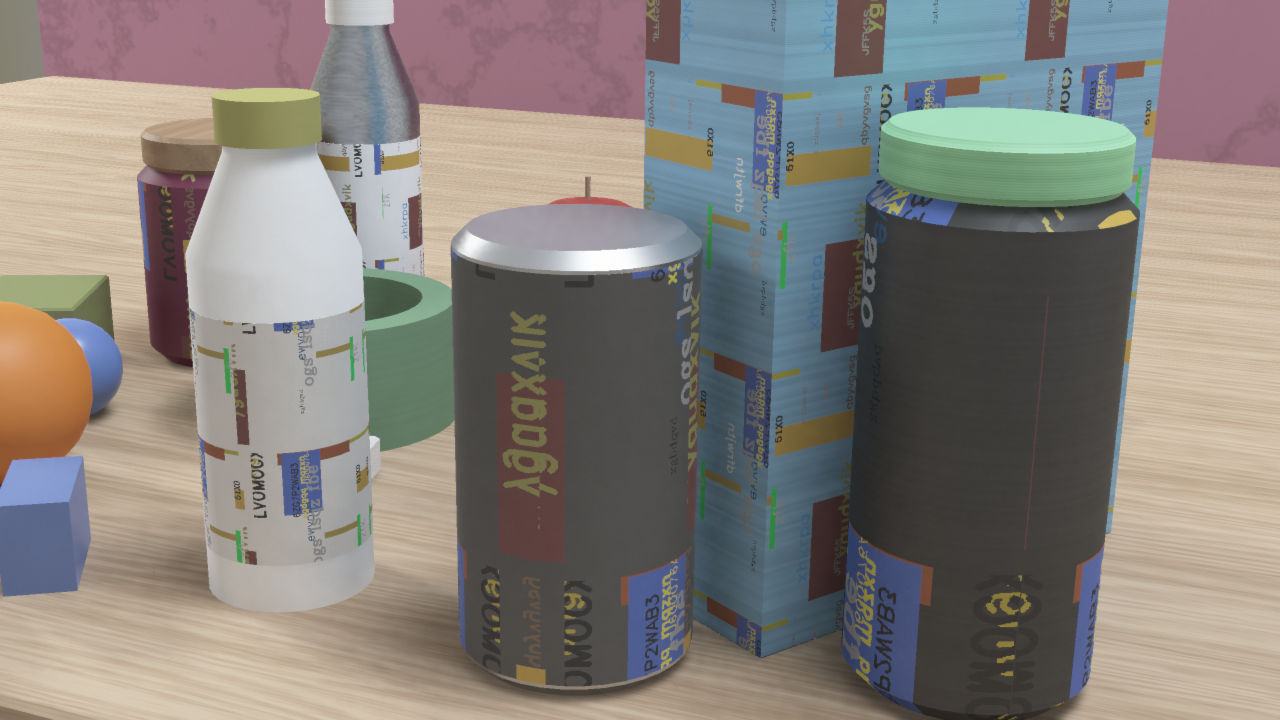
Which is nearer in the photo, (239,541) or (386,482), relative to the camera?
(239,541)

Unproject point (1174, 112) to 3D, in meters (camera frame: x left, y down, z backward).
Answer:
(-0.416, -0.193, -1.240)

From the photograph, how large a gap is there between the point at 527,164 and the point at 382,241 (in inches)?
19.02

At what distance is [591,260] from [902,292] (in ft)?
0.251

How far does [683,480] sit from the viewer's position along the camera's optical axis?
42.3cm

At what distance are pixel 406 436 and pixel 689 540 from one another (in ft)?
0.668

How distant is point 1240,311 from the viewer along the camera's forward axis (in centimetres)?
81.4

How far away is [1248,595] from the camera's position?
0.492 meters

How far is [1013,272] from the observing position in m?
0.374

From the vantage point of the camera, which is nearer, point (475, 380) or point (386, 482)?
point (475, 380)

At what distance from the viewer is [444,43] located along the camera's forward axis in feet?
4.804

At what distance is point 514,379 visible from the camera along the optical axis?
400 millimetres

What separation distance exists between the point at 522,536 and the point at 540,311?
0.200 feet

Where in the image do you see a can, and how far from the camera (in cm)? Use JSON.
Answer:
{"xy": [576, 443], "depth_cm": 40.1}

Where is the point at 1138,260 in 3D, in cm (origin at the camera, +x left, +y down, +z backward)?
(-15.9, -3.2, -50.8)

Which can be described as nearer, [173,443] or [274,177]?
[274,177]

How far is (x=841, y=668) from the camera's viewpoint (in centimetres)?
44.3

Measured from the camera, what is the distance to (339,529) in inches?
18.62

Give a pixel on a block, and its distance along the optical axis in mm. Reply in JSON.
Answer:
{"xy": [43, 526], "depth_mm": 476}
